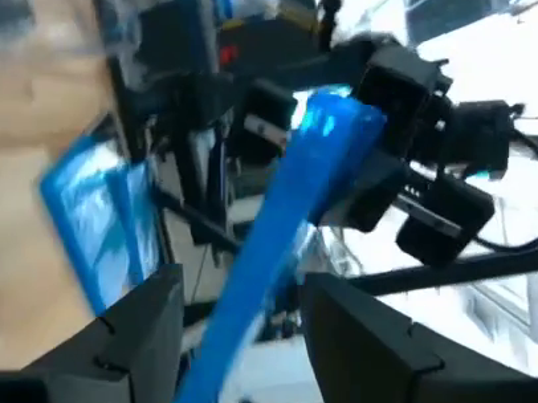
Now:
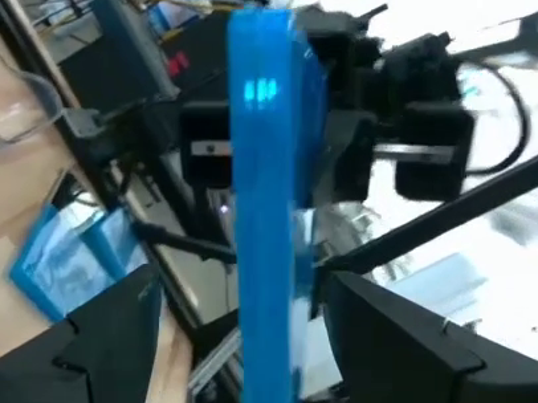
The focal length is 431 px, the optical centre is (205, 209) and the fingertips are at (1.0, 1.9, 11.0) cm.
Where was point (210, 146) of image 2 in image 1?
[261, 126]
